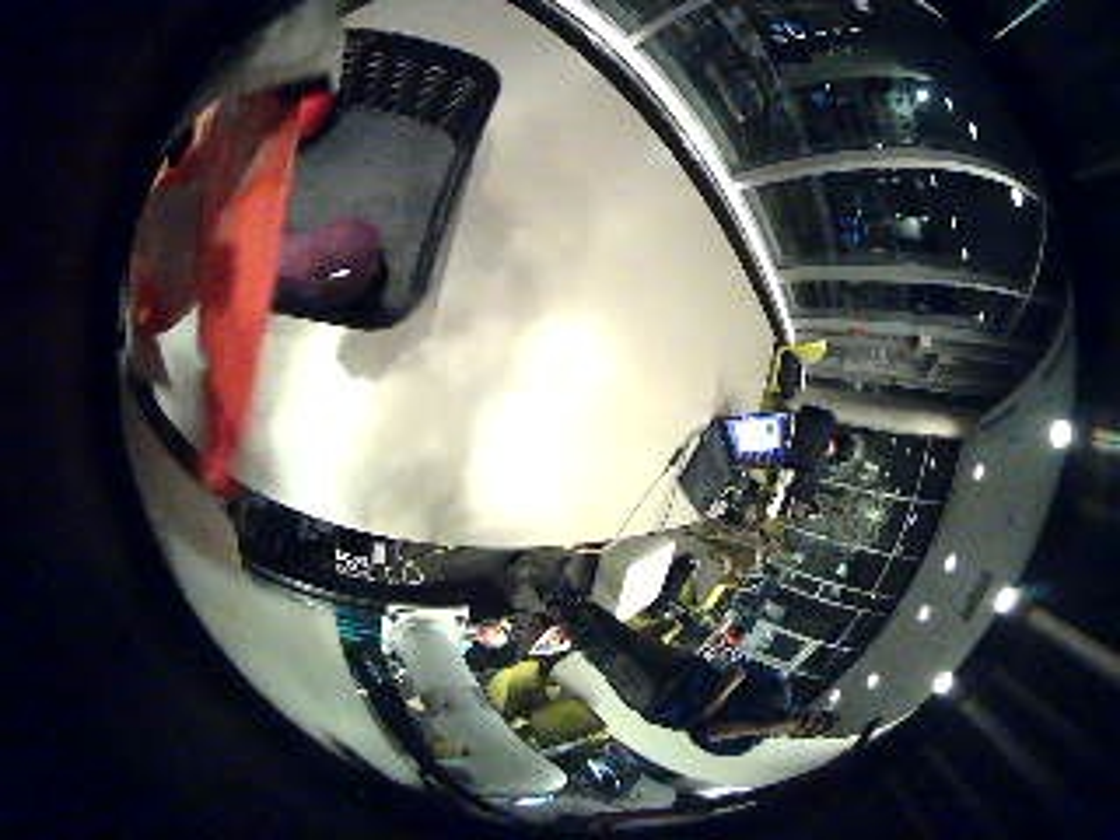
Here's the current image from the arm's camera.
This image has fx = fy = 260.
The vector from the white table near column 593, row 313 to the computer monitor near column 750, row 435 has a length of seventy-two centimetres.
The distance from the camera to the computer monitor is seventy-nine centimetres.
